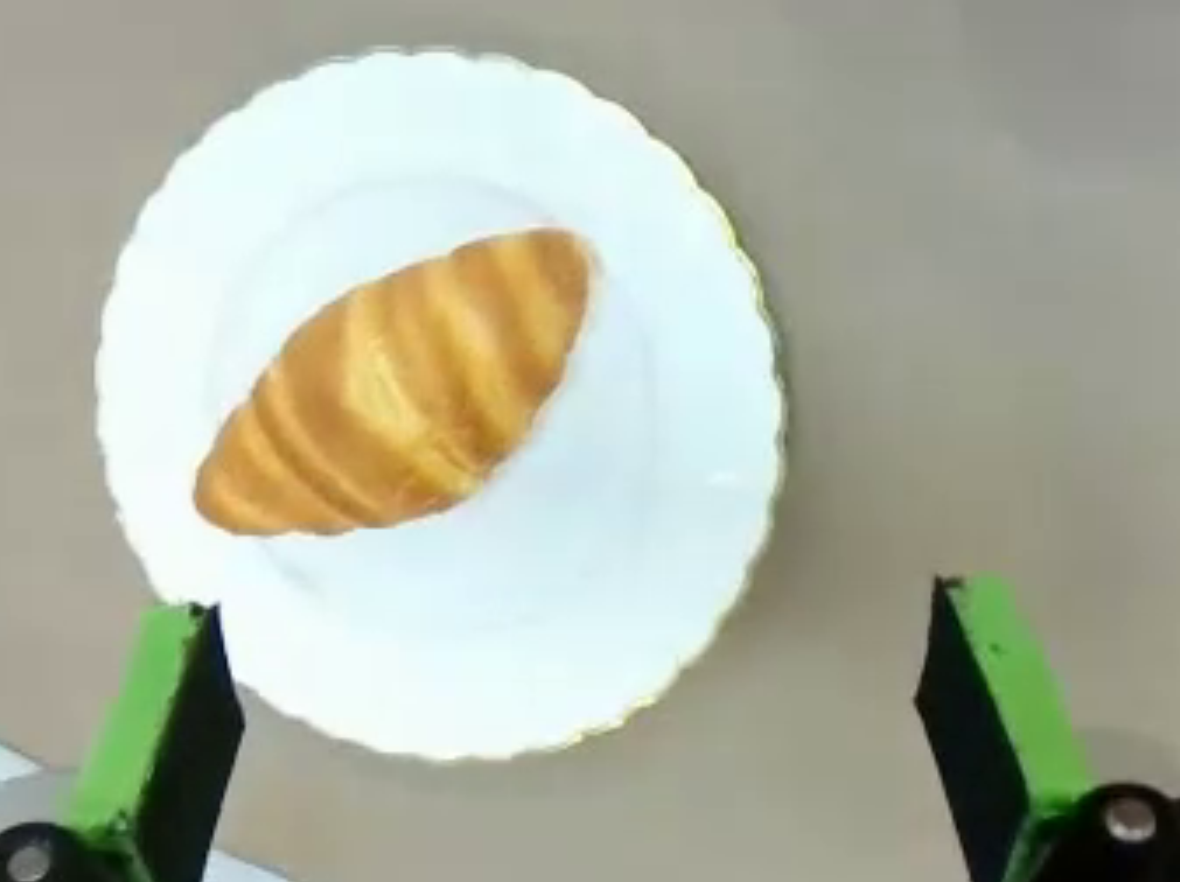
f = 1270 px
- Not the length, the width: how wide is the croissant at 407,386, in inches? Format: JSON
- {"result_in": 2.7}
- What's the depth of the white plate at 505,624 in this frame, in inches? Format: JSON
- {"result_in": 15.1}
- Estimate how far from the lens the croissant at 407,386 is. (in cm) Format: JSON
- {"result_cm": 34.7}
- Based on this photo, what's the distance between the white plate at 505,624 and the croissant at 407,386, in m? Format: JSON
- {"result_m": 0.091}
